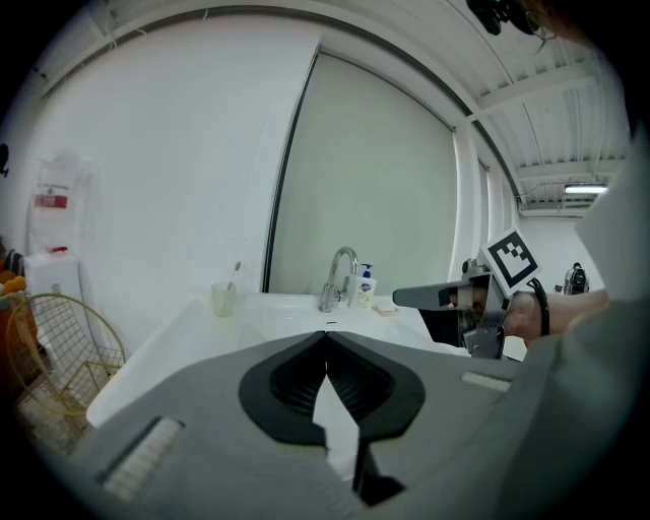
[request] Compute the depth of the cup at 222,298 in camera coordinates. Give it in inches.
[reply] 16.1
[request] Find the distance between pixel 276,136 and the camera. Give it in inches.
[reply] 19.3
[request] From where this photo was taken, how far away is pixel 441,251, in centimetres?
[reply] 111.0
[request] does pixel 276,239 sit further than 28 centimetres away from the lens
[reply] yep
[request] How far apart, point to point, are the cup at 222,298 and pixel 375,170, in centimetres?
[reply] 99.0
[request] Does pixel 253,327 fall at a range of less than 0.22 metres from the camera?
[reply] nope
